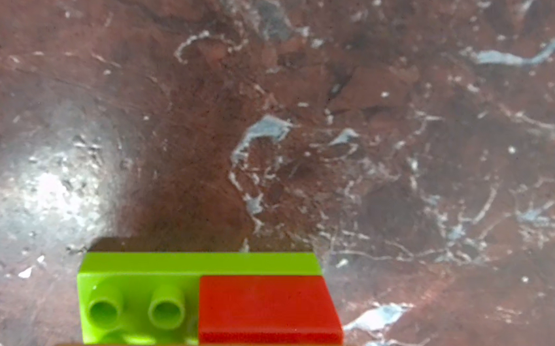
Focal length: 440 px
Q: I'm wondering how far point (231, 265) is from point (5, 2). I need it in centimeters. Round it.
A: 8cm
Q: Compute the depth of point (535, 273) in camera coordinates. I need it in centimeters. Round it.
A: 14cm
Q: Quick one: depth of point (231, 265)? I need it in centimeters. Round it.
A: 12cm
